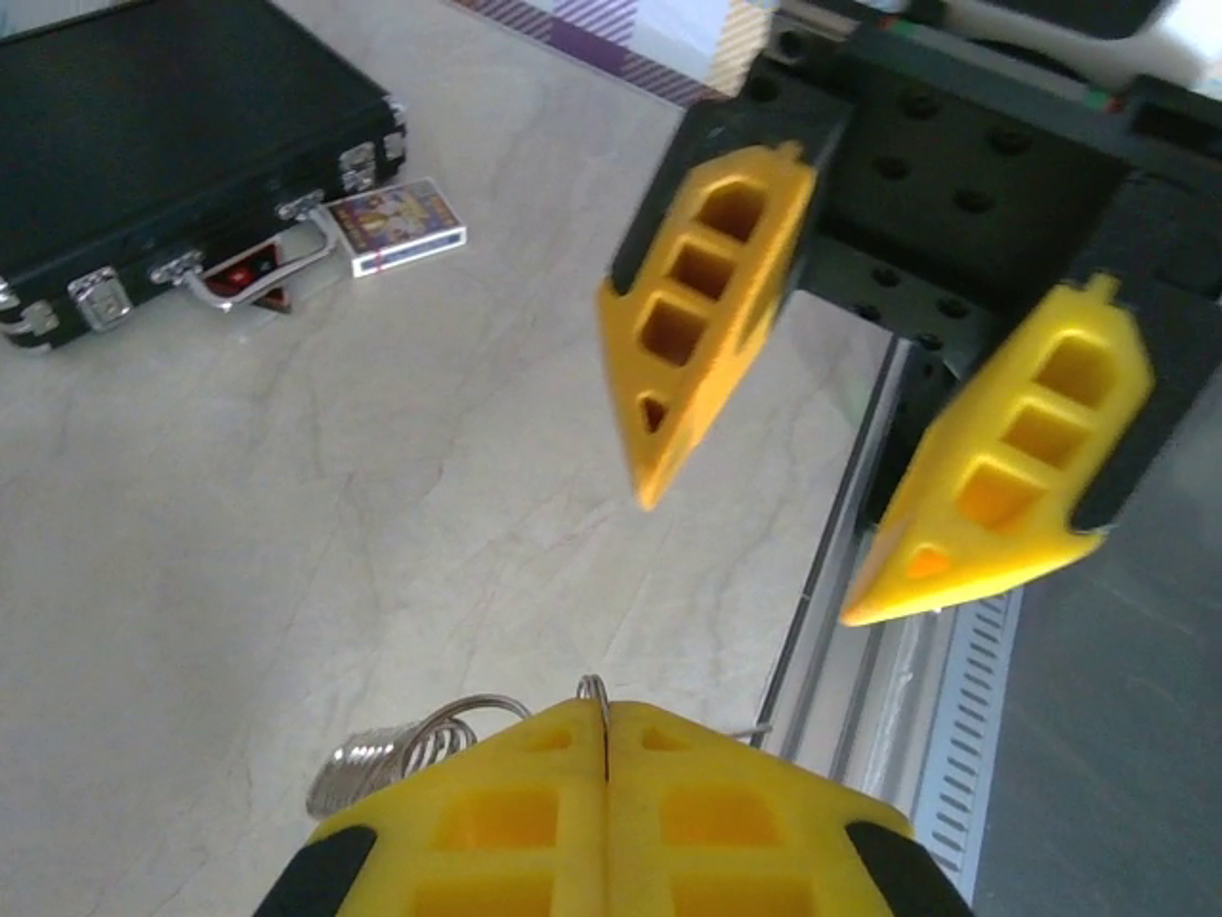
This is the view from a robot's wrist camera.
The breadth of the small printed card seen at 396,224 is about 8.3 cm.
In this image, the depth of the small printed card seen at 396,224 is roughly 54.4 cm.
